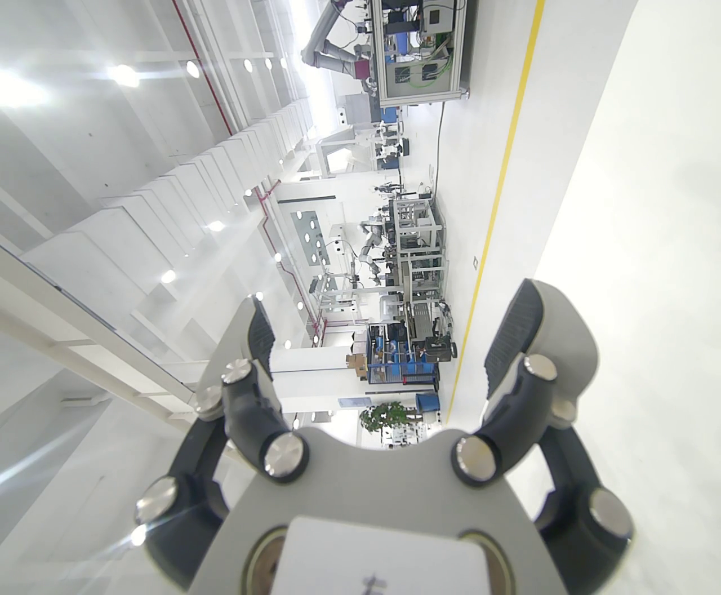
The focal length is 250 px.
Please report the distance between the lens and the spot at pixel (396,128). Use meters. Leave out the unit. 6.43
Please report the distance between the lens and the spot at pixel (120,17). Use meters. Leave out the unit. 3.13
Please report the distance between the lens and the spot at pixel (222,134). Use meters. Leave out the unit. 4.95
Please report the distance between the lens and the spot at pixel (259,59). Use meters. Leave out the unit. 5.43
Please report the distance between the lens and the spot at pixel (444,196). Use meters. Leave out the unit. 4.04
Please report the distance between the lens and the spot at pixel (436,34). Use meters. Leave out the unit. 2.43
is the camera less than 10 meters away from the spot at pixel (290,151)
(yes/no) yes
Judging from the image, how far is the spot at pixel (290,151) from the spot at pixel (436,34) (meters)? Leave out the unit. 5.09
